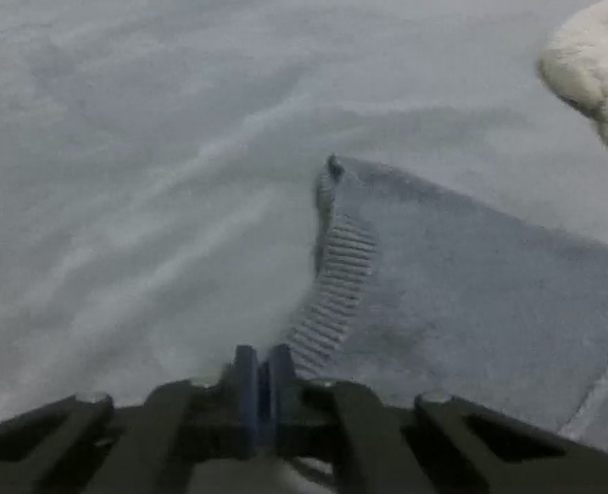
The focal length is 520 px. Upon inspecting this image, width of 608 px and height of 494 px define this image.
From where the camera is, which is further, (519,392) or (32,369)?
(519,392)

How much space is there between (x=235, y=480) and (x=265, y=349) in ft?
0.153

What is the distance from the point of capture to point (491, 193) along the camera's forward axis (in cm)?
26.5

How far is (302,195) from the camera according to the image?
225 millimetres

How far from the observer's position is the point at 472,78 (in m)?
0.347

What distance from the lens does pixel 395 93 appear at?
30.2cm

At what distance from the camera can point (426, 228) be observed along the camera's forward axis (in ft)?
0.763

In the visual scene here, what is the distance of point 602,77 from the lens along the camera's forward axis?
0.366m

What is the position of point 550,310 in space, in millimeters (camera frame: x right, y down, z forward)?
(114, 29, 222)

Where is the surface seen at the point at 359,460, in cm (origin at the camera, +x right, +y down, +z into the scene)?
(0.9, 3.2, 7.5)

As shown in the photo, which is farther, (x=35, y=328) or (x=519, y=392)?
(x=519, y=392)

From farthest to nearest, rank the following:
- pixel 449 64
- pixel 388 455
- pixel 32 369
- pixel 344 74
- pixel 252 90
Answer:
pixel 449 64 > pixel 344 74 > pixel 252 90 > pixel 32 369 > pixel 388 455

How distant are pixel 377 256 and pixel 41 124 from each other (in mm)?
162

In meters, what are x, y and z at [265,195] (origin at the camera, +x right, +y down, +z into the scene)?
(-0.016, -0.022, 0.219)

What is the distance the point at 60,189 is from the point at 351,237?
120 millimetres

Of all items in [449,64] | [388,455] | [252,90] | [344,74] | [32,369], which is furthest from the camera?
[449,64]

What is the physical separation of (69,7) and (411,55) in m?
0.234

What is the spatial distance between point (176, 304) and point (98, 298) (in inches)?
1.08

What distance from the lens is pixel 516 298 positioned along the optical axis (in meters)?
0.221

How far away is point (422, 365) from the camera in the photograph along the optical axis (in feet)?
0.604

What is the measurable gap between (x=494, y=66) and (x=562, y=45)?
0.085 meters

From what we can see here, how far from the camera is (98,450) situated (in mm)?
79

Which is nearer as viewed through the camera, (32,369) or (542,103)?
(32,369)
